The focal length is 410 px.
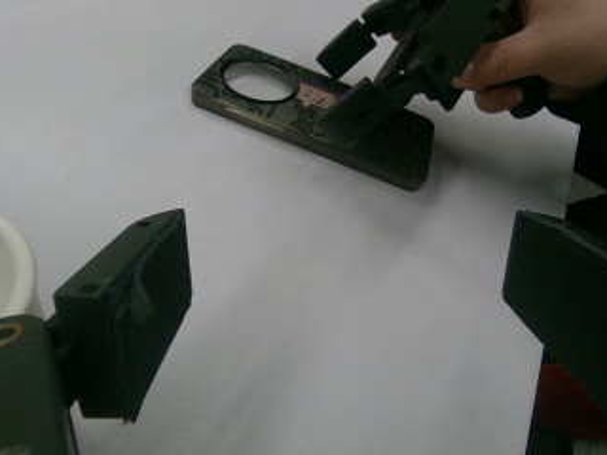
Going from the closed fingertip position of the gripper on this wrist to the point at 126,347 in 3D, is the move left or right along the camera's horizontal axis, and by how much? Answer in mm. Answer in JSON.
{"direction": "left", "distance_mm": 40}

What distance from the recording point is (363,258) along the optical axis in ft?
0.742

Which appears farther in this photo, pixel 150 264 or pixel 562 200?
pixel 562 200

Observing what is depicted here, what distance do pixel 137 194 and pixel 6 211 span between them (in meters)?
0.058

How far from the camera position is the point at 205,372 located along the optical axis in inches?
6.61

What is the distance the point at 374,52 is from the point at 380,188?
172mm

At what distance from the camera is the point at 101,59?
0.280 meters

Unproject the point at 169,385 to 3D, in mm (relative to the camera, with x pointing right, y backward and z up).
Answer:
(-52, -161, -62)

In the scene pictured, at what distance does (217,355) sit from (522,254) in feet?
0.414

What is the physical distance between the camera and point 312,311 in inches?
7.78

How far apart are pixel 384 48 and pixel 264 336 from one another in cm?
30.6

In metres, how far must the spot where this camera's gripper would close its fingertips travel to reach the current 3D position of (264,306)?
0.093

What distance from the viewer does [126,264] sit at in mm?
71

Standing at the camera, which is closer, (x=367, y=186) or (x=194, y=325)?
(x=194, y=325)

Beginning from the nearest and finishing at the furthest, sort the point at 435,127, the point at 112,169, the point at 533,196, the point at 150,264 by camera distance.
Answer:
the point at 150,264
the point at 112,169
the point at 533,196
the point at 435,127

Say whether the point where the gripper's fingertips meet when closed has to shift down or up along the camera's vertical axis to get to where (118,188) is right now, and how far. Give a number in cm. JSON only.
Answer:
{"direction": "up", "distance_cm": 2.2}

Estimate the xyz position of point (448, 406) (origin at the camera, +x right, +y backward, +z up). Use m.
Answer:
(0.065, -0.184, -0.081)

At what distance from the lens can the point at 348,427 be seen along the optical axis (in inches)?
6.61

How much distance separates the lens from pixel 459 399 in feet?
0.617

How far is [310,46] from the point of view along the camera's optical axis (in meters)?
0.361

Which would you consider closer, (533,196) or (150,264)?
(150,264)

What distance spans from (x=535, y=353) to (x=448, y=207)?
10.1cm

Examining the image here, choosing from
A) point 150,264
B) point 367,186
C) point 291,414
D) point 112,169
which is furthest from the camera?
point 367,186

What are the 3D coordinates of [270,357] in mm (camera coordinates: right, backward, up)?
(-14, -179, -56)

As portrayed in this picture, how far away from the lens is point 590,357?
78mm

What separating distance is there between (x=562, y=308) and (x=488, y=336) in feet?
0.466

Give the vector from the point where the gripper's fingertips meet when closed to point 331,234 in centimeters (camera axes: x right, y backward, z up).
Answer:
(0.5, -12.0, -0.2)
